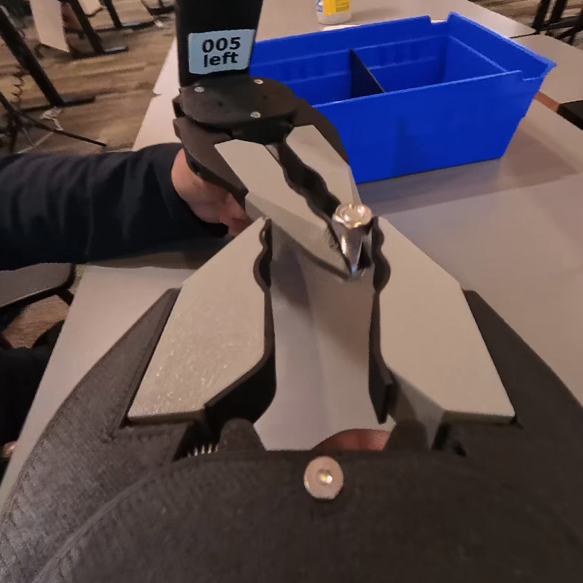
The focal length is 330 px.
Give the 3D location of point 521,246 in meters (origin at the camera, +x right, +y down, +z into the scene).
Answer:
(0.206, -0.041, 0.271)

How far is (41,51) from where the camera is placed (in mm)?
3628

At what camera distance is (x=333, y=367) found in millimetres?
241

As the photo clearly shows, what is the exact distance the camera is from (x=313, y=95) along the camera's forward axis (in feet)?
1.444

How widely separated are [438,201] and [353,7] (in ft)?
2.721

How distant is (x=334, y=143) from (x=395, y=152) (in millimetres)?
165

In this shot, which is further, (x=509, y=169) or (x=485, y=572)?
(x=509, y=169)

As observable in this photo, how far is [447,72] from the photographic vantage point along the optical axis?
1.360 feet

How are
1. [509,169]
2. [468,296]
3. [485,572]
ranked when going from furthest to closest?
1. [509,169]
2. [468,296]
3. [485,572]

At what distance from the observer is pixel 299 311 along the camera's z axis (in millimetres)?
271

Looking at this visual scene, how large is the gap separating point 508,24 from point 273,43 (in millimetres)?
579

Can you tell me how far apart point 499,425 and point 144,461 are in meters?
0.063

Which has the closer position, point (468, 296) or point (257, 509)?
point (257, 509)

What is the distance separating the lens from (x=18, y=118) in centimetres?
167.9

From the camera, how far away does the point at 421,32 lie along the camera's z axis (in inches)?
15.36

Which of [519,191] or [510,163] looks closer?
[519,191]

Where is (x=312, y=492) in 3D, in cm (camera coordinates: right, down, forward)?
(0.4, 2.9, 5.3)

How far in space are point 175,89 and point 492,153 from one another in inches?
21.97

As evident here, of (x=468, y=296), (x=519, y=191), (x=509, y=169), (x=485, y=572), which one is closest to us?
(x=485, y=572)

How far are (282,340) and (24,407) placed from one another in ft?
1.014

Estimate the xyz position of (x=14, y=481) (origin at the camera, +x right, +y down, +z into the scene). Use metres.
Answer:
(-0.167, 0.112, 0.236)

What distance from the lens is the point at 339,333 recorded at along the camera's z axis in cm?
25.5

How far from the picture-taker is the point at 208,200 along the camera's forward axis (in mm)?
253
